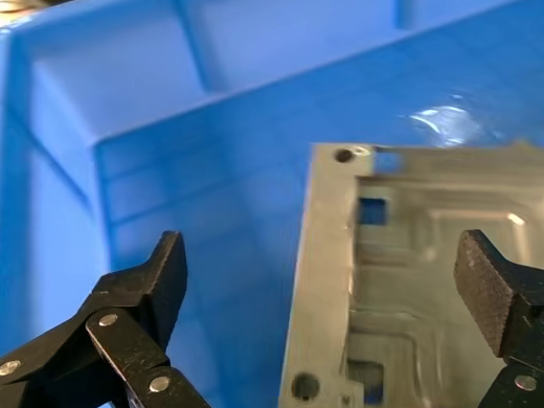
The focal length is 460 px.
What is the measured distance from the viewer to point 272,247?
197mm

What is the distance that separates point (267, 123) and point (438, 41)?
0.114 m

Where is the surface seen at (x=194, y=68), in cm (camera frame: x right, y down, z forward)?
(-4.0, -7.0, 23.9)

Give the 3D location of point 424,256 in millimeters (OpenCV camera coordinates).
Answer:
(59, 20, 173)

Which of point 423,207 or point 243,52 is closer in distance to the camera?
point 423,207

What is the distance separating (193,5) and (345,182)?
0.378 feet

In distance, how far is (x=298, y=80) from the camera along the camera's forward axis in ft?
0.845

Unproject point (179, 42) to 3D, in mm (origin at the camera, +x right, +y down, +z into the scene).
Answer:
(-45, -79, 227)

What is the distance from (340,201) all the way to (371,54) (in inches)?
5.07

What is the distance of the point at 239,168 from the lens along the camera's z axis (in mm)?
225

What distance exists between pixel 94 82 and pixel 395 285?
171mm

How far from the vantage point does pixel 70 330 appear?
0.108m

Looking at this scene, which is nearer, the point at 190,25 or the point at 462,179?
the point at 462,179

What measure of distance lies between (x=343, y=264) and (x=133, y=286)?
0.230 ft

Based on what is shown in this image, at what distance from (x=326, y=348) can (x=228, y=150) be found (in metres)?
0.125

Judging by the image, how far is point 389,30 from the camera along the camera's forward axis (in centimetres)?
26.1

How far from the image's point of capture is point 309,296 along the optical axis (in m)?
0.150

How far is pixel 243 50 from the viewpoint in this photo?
0.792 ft

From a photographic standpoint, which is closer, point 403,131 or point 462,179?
point 462,179

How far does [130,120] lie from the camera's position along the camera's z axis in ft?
0.811

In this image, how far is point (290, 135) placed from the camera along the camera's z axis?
0.234 meters
